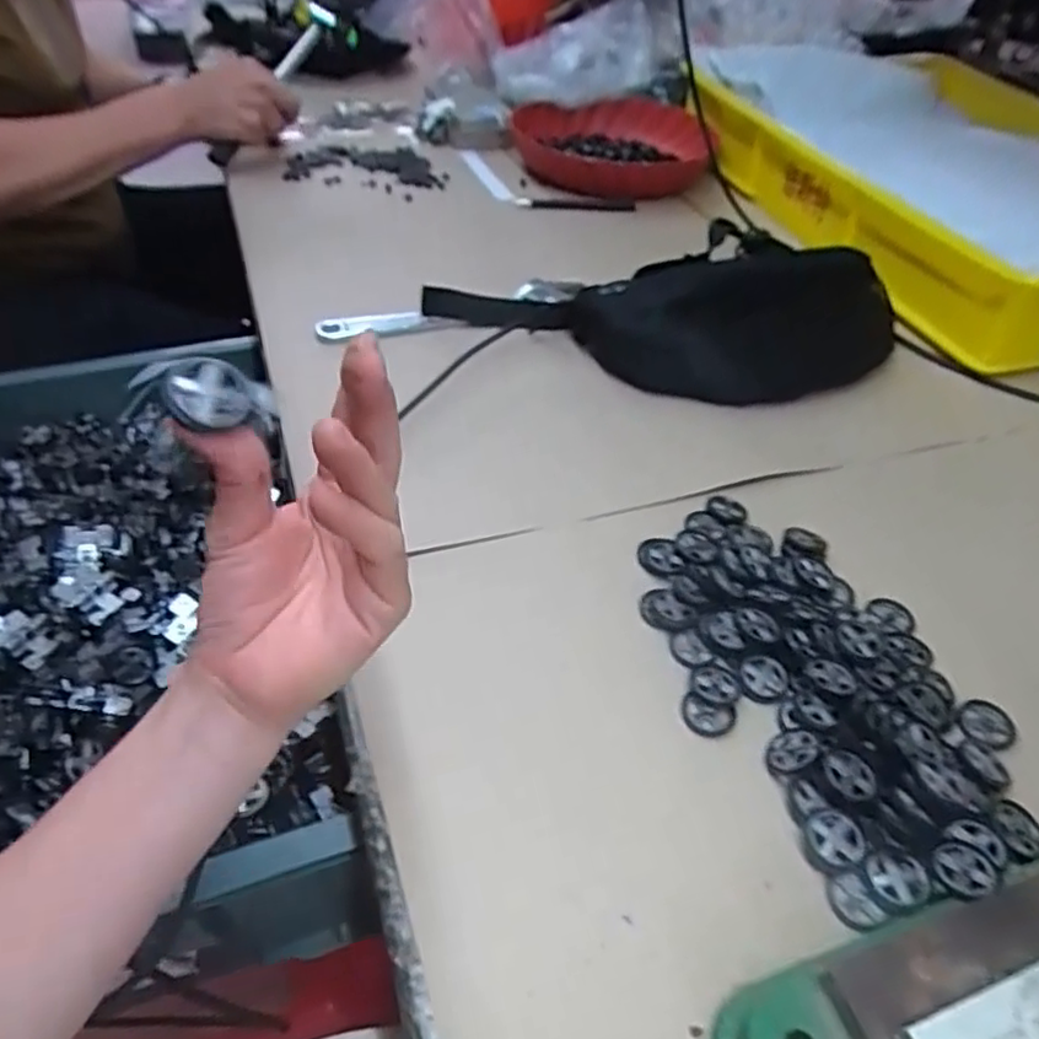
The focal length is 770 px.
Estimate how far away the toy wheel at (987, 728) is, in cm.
40.5
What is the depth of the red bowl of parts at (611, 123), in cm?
94.4
